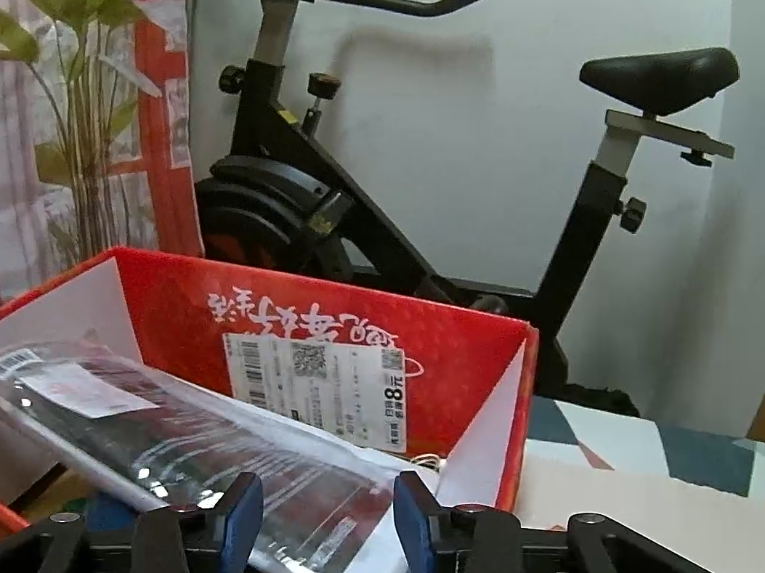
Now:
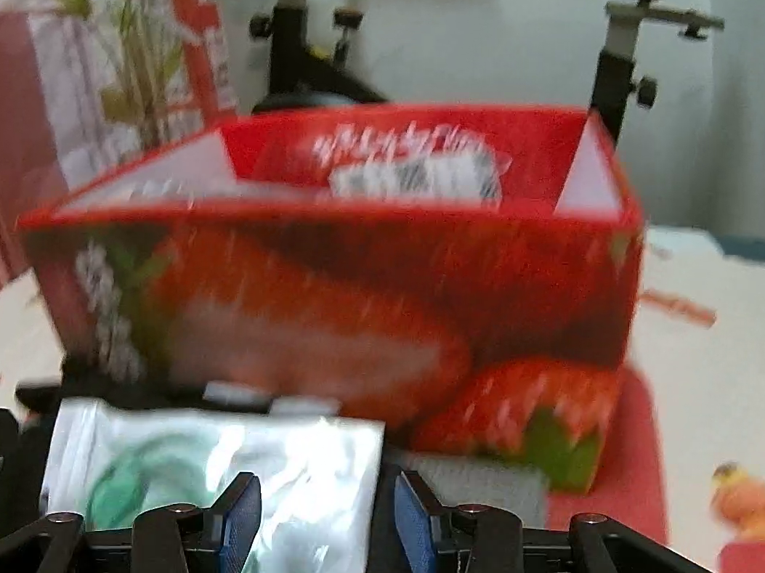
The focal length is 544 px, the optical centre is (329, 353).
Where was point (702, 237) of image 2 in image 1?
[651, 432]
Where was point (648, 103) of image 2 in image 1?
[632, 228]
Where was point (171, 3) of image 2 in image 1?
[132, 49]
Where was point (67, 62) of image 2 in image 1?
[3, 112]
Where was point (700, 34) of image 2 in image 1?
[705, 159]
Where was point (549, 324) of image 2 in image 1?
out of view
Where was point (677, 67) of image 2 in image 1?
[672, 187]
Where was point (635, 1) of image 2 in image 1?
[639, 113]
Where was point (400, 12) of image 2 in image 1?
[387, 78]
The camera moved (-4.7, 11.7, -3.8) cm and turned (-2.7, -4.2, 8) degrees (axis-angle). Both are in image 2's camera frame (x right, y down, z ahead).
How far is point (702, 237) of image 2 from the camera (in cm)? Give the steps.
Same point in image 1: (651, 432)
Lens distortion: too large to triangulate
Estimated depth ≈ 41.6 cm
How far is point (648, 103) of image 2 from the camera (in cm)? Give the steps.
Same point in image 1: (632, 228)
Lens distortion: too large to triangulate
Estimated depth ≈ 68.5 cm
